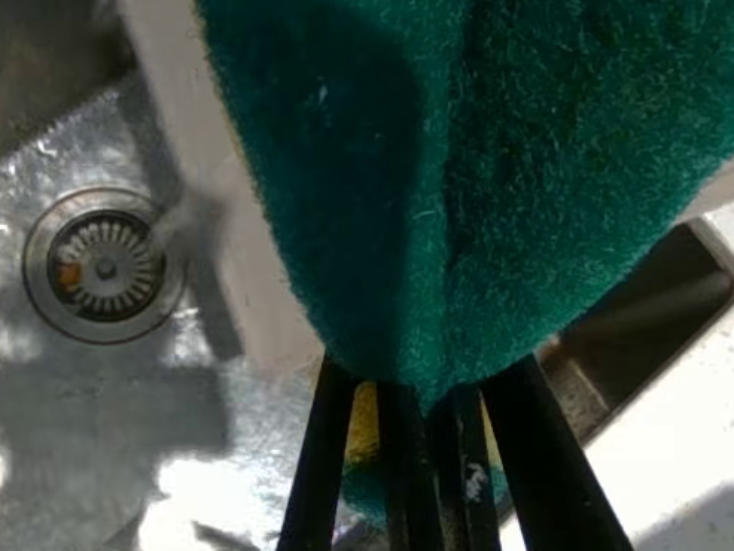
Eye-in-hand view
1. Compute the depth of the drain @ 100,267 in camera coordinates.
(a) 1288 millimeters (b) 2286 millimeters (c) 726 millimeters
c
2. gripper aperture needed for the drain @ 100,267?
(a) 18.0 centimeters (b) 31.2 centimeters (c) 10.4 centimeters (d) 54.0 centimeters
c
